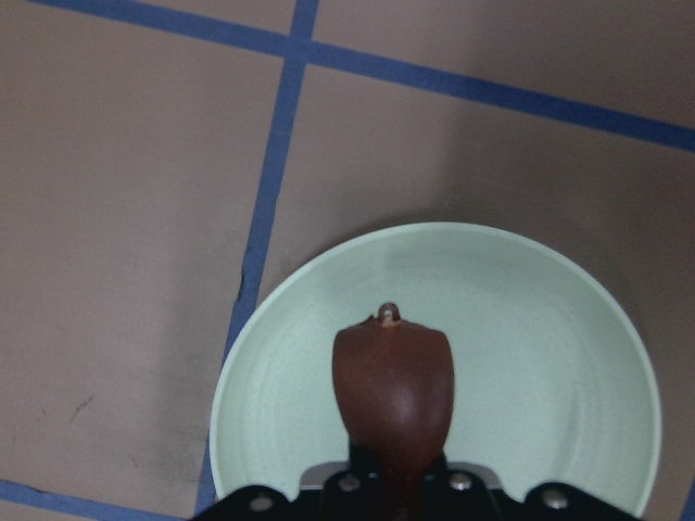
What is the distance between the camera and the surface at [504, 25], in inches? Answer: It's about 8.8 inches away.
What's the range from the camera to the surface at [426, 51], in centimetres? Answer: Roughly 22.5 centimetres from the viewpoint.
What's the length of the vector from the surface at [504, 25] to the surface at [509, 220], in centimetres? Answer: ~8.7 centimetres
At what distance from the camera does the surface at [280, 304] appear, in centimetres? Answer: Around 21.9 centimetres.
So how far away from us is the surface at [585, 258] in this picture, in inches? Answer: Its depth is about 9.3 inches.
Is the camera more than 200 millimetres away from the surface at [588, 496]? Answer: no
